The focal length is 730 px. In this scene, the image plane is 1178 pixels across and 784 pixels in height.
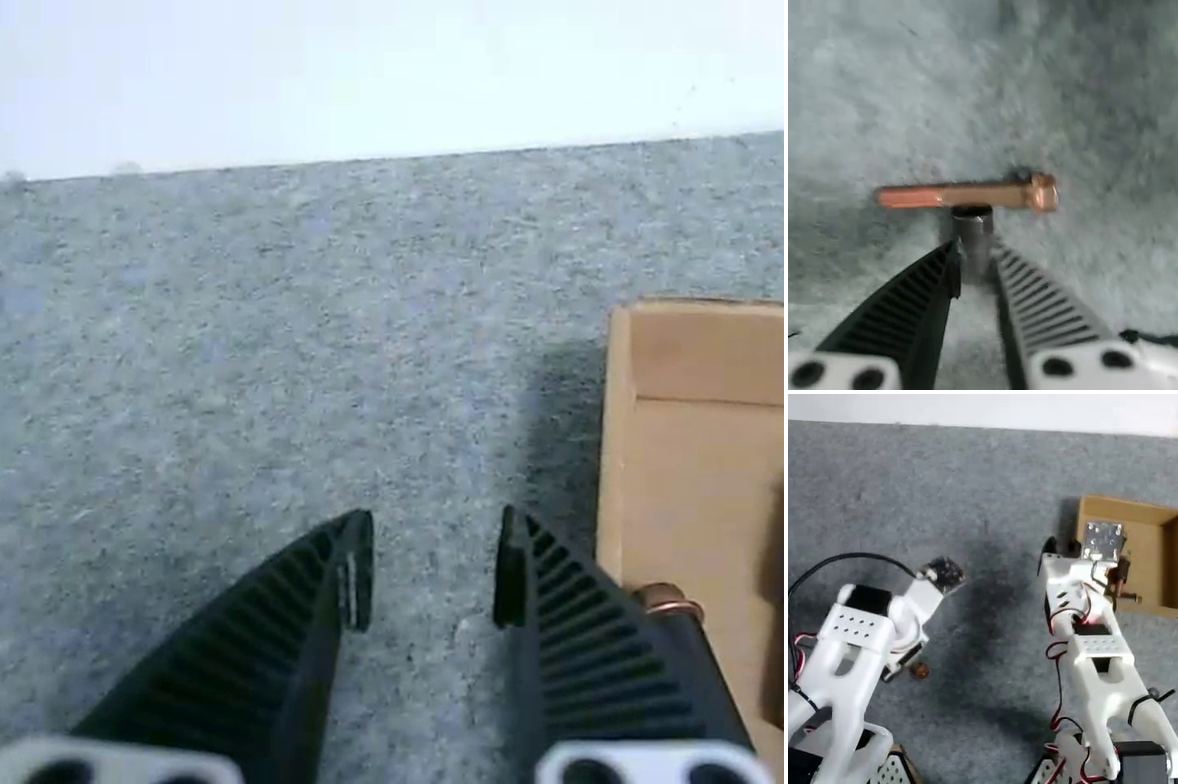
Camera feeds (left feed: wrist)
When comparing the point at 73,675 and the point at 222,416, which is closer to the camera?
the point at 73,675

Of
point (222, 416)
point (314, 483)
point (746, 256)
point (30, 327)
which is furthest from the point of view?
point (30, 327)

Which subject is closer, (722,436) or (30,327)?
(722,436)

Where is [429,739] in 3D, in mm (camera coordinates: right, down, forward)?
(9, 85, 181)

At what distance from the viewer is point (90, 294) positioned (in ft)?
1.06

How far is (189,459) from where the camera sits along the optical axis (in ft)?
0.83

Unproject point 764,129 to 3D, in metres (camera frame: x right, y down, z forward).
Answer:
(0.177, -0.125, 0.343)

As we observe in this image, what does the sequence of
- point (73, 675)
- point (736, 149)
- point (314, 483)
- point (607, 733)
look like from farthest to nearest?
point (736, 149)
point (314, 483)
point (73, 675)
point (607, 733)

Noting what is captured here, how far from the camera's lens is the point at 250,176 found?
1.217 ft

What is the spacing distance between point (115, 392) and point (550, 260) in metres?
0.18

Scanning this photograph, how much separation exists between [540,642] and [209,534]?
157 millimetres

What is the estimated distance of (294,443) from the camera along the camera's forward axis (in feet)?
0.82

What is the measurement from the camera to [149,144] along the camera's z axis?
1.232 ft

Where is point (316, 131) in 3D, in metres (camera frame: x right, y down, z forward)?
(-0.037, -0.127, 0.363)

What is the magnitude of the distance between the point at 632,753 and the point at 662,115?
0.34 metres

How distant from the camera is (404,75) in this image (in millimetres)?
340

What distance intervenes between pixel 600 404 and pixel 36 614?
18.5 cm

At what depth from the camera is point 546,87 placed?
339 millimetres

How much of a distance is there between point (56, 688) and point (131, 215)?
0.23m

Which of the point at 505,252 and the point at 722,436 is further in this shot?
the point at 505,252

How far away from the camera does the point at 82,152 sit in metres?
0.38

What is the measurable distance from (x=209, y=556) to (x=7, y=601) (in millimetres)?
60

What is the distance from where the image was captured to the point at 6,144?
382 mm
